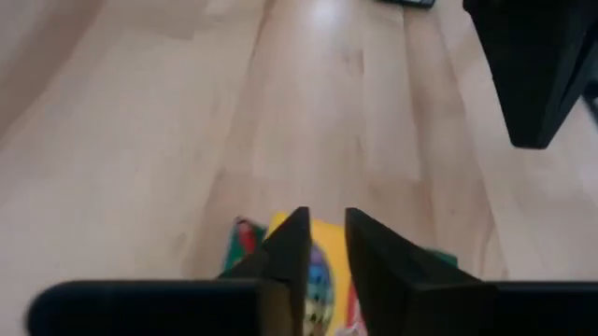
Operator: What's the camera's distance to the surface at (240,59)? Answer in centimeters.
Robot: Approx. 23.0 centimeters.
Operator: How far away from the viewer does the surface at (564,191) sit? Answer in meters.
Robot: Approx. 0.235 meters.
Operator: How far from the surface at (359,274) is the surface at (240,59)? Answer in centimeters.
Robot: Approx. 19.4 centimeters.
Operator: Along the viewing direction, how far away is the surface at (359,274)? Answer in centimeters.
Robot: Approx. 8.7 centimeters.
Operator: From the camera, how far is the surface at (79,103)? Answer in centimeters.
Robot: Approx. 18.0 centimeters.
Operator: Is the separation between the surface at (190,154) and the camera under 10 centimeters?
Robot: No.
